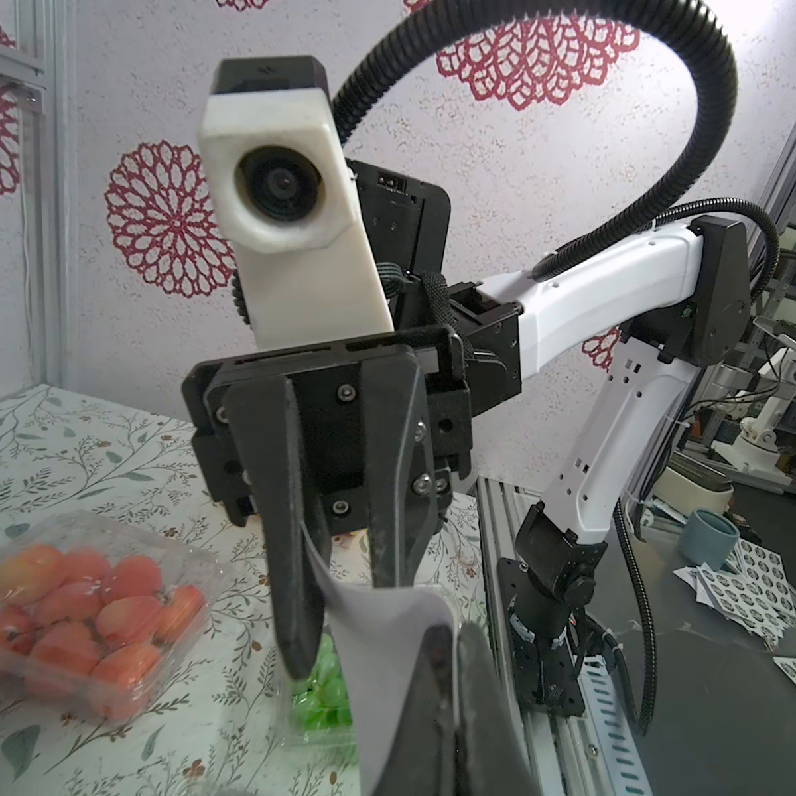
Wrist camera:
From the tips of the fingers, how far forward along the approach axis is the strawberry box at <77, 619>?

0.167 metres

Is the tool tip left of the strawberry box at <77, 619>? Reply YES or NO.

NO

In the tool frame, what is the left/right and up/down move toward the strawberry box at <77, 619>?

0.294 metres to the left; 0.210 metres down

